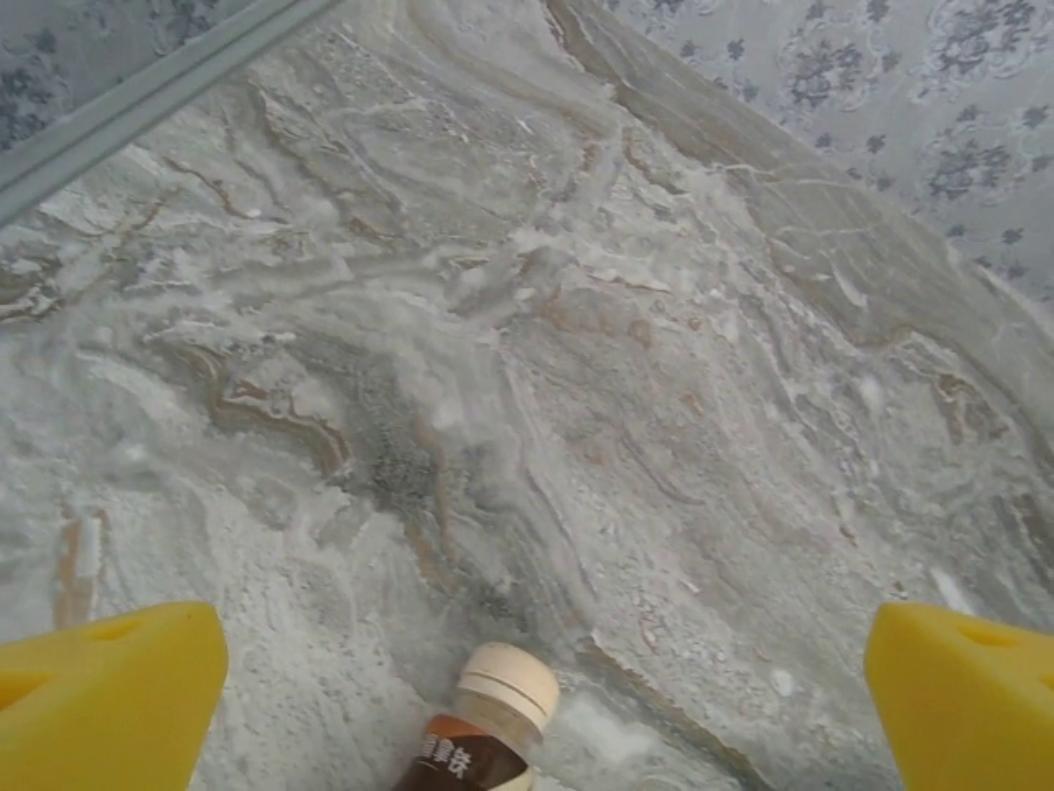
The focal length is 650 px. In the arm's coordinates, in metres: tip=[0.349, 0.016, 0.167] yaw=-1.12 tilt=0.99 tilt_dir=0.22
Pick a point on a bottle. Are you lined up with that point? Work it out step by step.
Bottle: at (478, 745)
Going straight down, the gripper lands at: (397, 702)
Gap right in the image ≈ 0.019 m
Gap up in the image ≈ -0.013 m
Image right, in the arm's axes = (cos(yaw), sin(yaw)) = (cos(-1.12), sin(-1.12)) = (0.436, -0.900)
Image up, in the arm's axes = (-sin(yaw), cos(yaw)) = (0.900, 0.436)
Move = gap right × image right + gap up × image up = 0.019 × (0.436, -0.900) + (-0.013) × (0.900, 0.436) = (-0.003, -0.023) m
Target = tip + move = (0.349, 0.016) + (-0.003, -0.023) = (0.346, -0.007) m
Distance to move = √((-0.003)² + (-0.023)²) = 0.023 m
Lined up (within 0.02 m)? 0.023 ≥ 0.02, so no
